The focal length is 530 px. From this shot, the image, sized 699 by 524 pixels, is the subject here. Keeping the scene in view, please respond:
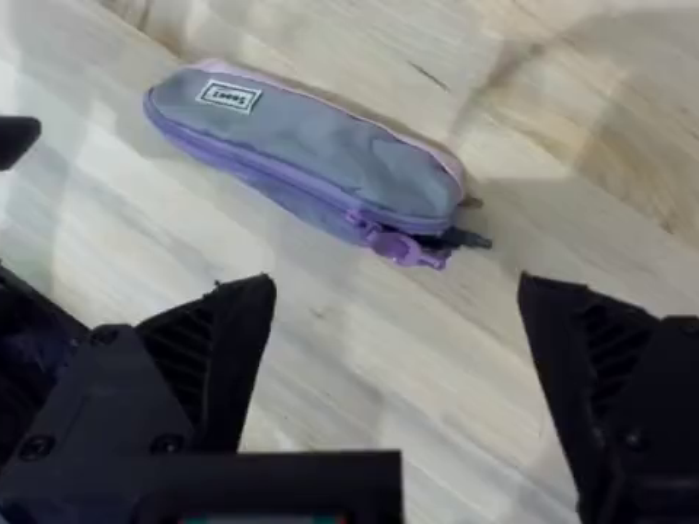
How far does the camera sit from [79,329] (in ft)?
1.788

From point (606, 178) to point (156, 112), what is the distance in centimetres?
29.3

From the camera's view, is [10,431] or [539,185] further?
[10,431]

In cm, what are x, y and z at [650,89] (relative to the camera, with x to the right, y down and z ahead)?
(18.5, -10.6, 31.2)

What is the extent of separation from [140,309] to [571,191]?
0.392 m

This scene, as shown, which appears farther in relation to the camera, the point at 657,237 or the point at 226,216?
the point at 226,216

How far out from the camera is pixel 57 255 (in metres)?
0.529

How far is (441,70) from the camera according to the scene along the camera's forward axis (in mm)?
352

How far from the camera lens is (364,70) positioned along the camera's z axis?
37.0 centimetres

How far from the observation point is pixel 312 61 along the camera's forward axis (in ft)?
1.251

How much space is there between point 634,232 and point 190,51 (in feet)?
1.137

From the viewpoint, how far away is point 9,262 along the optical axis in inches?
21.83

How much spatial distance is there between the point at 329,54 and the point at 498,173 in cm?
14.5

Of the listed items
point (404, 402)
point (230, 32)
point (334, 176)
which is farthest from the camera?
point (404, 402)

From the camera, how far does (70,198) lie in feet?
1.642

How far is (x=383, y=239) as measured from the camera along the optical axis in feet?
1.047

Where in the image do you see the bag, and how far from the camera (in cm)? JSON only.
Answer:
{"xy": [307, 146], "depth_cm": 33.4}

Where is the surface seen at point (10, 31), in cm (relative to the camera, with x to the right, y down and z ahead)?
(-27.9, -19.2, 46.4)
